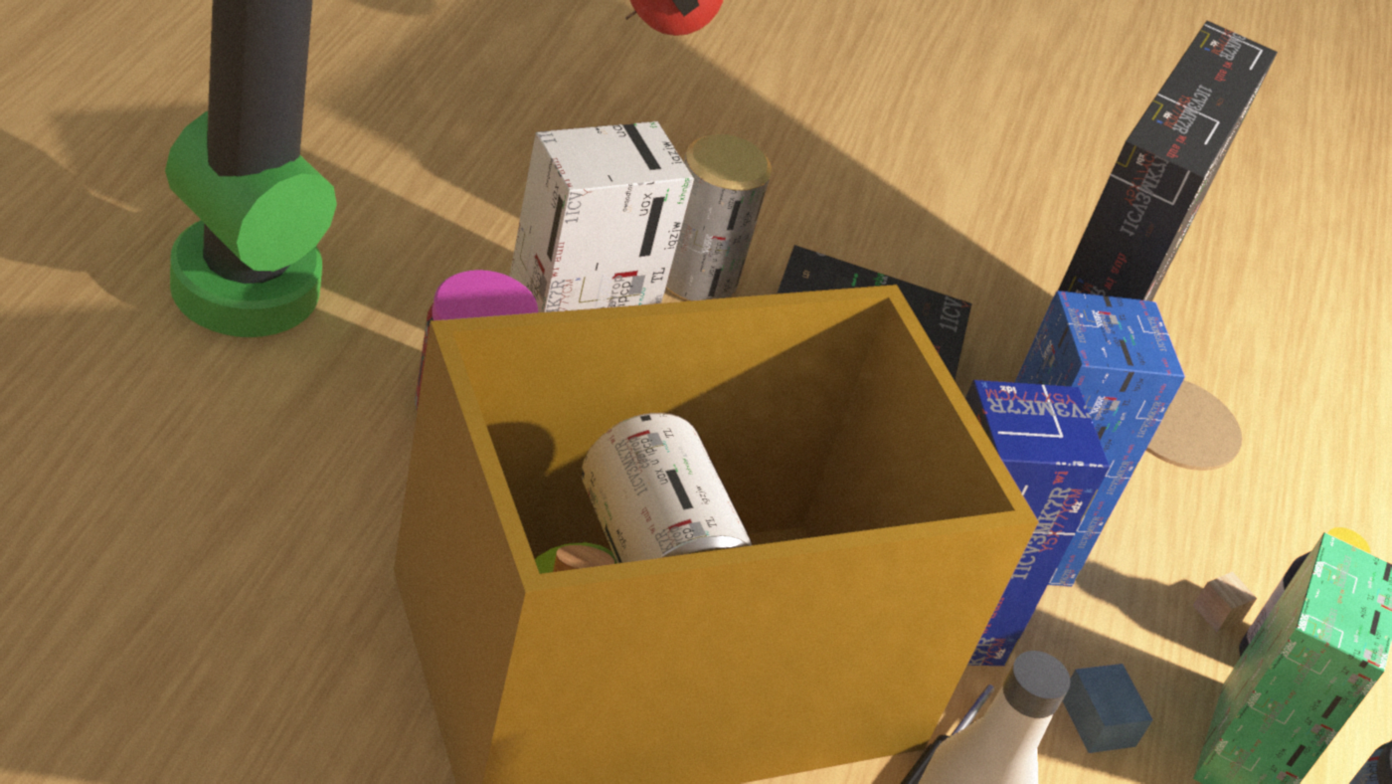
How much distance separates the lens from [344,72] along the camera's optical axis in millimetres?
1567

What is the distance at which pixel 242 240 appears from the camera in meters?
1.243

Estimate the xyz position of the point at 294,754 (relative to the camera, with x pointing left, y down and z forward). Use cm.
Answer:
(23.5, 21.2, 107.7)

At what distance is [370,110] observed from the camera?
1536 millimetres

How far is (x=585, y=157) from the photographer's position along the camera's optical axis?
1.261 meters

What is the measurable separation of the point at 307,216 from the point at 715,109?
1.588ft

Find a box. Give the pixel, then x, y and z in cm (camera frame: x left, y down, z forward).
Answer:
(1303, 670), at (-36.8, 16.8, 111.4)

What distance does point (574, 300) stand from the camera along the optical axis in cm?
130.9

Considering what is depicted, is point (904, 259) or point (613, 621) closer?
point (613, 621)

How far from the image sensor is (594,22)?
1703 millimetres

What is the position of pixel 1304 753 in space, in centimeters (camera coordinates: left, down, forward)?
(-38.1, 22.6, 115.1)

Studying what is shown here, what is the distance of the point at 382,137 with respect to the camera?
1513 millimetres

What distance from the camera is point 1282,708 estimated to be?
1.138 m

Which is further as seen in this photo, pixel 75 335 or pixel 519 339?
pixel 75 335

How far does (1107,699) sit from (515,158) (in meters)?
0.664

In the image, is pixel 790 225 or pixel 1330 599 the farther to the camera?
pixel 790 225

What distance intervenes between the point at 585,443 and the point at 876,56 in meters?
0.751

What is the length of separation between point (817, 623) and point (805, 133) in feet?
2.351
